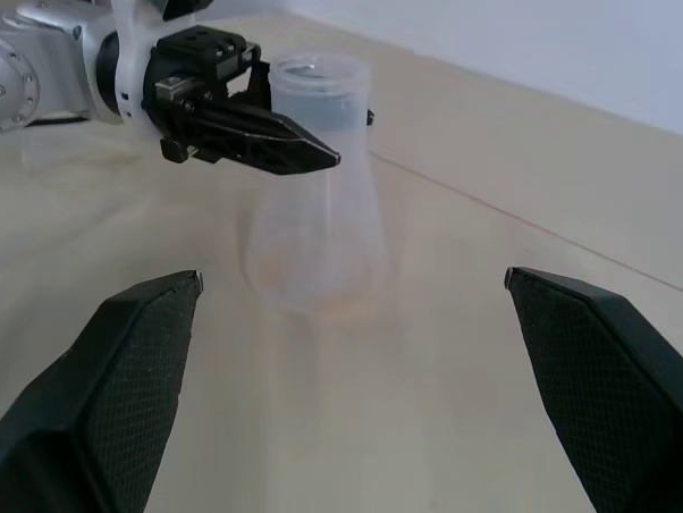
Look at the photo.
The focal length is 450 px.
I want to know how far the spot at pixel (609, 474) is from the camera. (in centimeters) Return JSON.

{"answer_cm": 6.8}

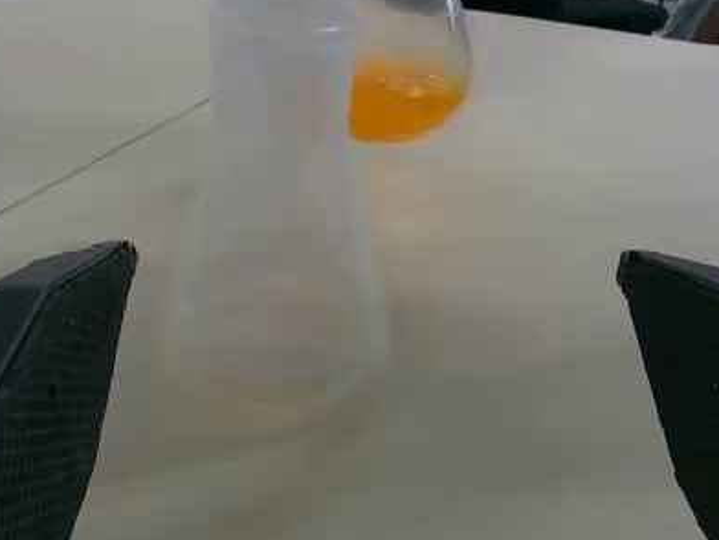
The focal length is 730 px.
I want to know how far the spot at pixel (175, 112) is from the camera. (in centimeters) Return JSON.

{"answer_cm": 46.5}

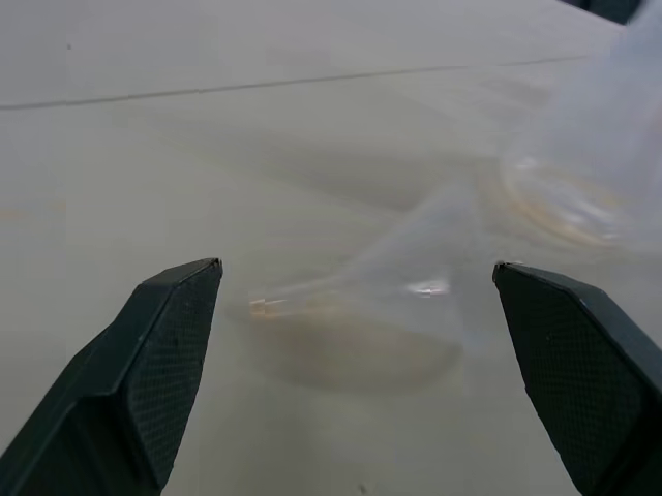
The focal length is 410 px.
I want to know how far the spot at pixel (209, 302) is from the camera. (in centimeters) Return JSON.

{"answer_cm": 9.3}

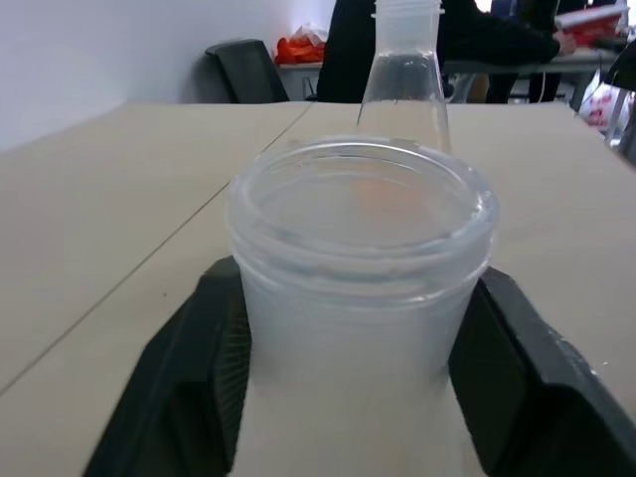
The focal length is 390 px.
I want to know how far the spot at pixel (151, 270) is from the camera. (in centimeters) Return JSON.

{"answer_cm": 28.5}

